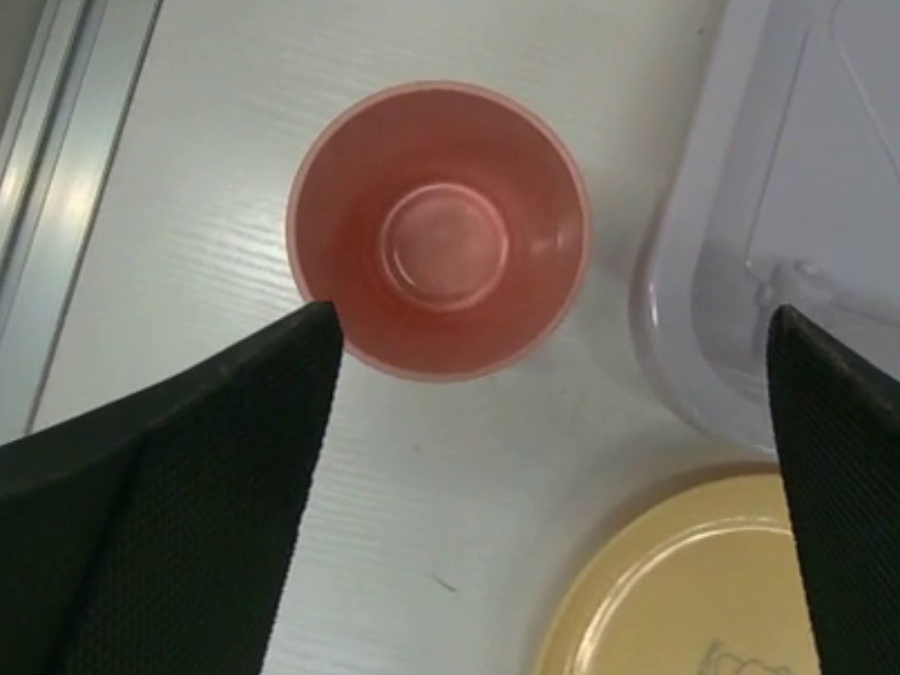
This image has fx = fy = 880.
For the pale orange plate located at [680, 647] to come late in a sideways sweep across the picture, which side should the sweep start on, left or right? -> left
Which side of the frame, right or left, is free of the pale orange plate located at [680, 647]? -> left
